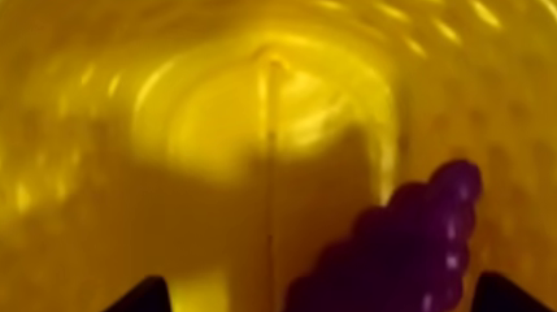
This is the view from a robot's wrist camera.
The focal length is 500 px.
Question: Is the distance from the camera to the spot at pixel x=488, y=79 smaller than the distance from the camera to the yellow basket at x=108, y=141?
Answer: Yes

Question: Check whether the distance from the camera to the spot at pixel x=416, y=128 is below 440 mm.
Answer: Yes

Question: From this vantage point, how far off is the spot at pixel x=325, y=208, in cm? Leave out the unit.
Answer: 23.0

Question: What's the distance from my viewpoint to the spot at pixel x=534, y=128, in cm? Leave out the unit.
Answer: 16.0

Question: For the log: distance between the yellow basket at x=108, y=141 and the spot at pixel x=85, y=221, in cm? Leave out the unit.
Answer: 4.0

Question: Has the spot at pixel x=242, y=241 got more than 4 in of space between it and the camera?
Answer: Yes

